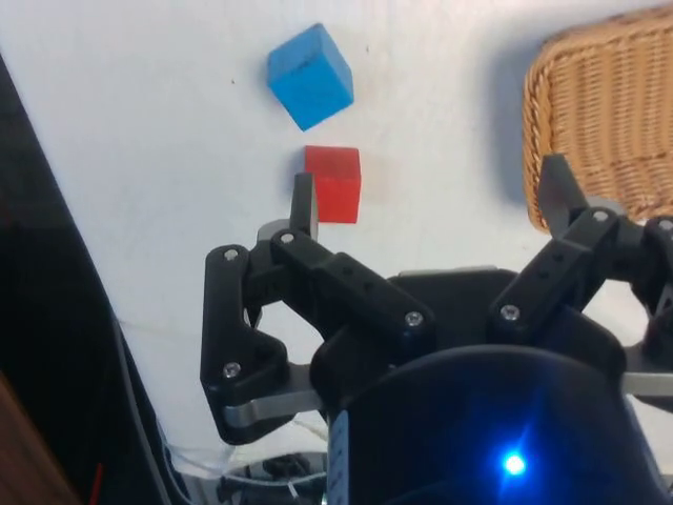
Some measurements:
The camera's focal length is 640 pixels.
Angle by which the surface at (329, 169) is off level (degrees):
88
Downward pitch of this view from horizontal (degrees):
48
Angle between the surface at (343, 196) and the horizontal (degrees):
1
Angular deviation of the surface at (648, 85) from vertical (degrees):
87
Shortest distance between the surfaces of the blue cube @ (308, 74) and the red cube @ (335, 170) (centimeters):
4.8
